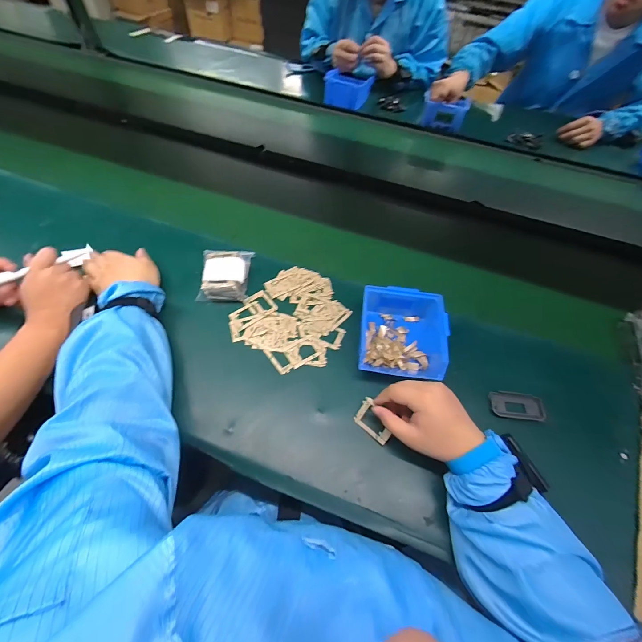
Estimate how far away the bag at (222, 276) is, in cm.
54.9
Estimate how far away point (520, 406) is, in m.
0.450
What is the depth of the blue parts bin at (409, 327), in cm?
48.3
